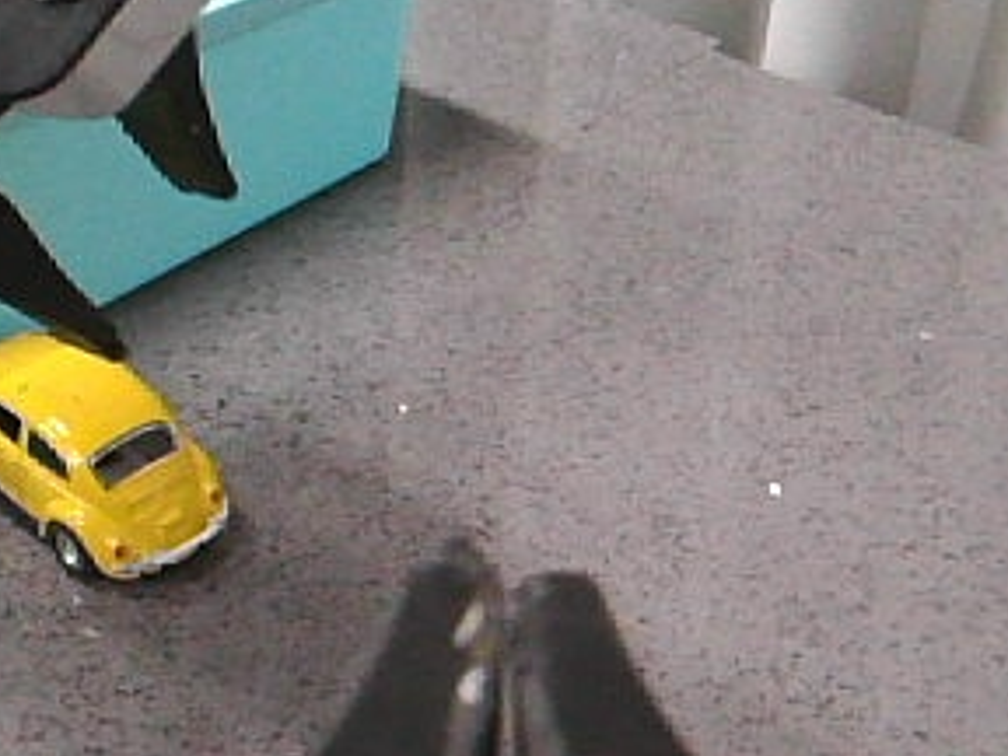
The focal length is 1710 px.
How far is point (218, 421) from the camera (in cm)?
53.5
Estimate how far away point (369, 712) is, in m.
0.092
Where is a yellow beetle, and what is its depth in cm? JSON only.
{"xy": [64, 428], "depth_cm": 47.4}
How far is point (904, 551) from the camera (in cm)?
50.3
